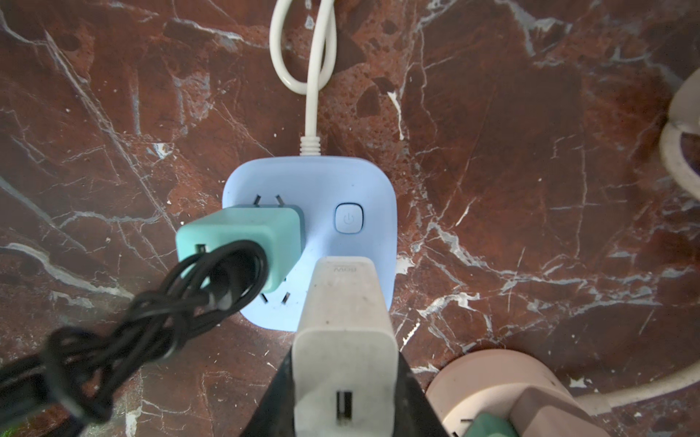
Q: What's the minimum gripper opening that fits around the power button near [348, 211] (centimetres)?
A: roughly 1.5 centimetres
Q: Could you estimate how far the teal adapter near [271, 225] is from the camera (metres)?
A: About 0.098 metres.
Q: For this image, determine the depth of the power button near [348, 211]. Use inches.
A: Its depth is about 5.1 inches.
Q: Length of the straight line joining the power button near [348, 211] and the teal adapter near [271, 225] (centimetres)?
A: My estimate is 4.5 centimetres.
